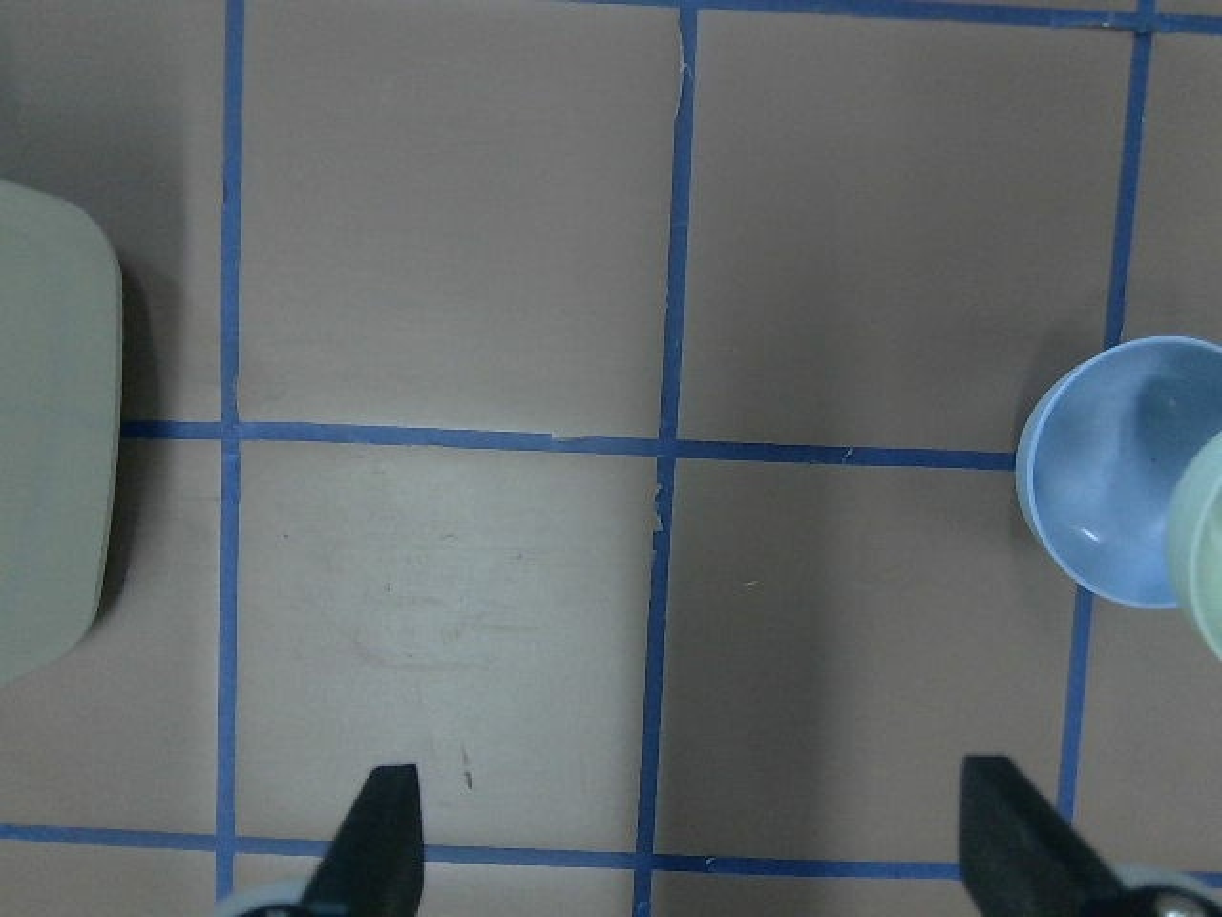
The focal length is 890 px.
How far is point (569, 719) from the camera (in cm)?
50.3
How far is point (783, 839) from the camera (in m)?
0.510
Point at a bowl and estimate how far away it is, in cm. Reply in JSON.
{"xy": [1110, 444], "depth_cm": 48.5}
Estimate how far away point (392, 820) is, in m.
0.128
